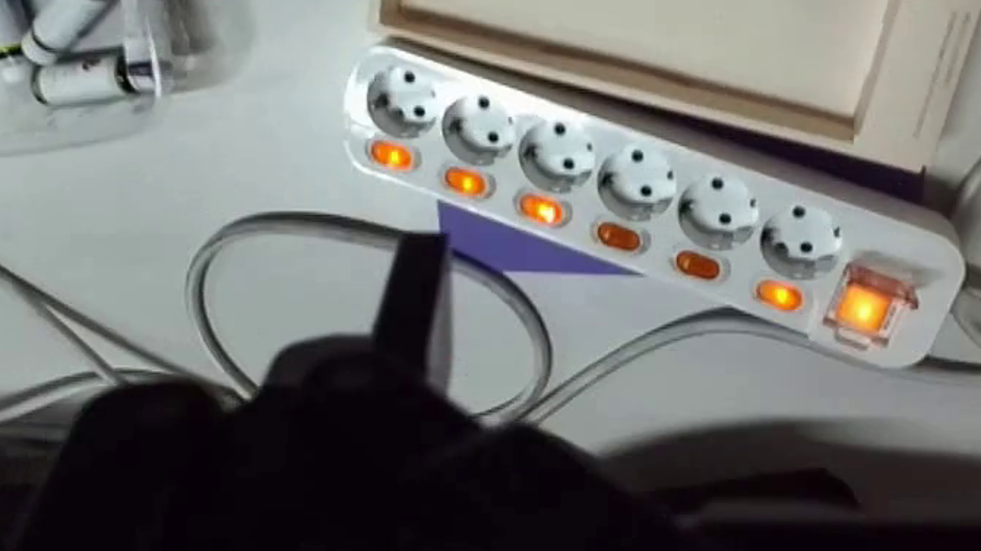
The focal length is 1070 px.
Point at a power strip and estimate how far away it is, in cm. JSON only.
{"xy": [801, 249], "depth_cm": 53.3}
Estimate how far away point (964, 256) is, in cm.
54.4
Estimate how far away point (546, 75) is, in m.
0.538
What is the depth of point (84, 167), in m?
0.648
